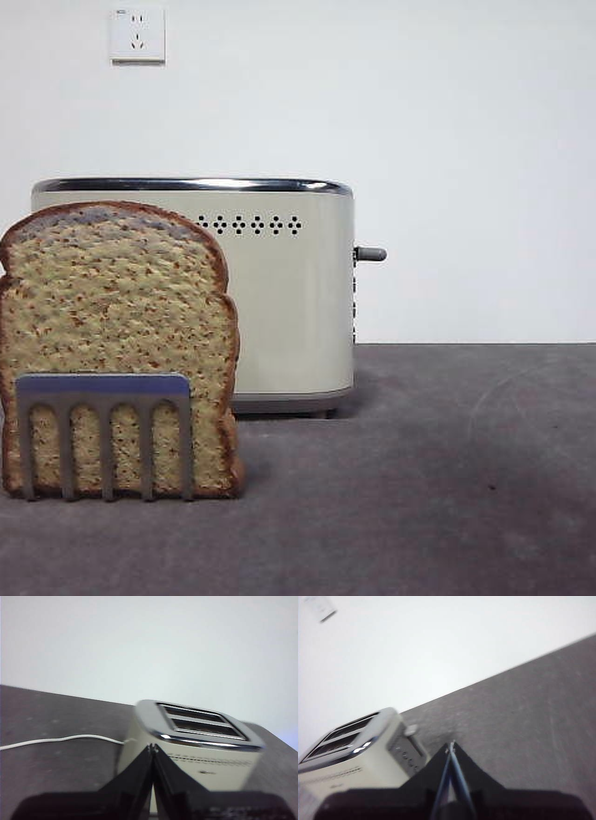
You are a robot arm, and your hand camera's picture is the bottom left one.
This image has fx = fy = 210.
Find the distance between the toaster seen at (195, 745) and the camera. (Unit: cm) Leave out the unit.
32.7
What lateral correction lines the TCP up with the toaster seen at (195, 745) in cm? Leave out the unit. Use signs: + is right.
6.7
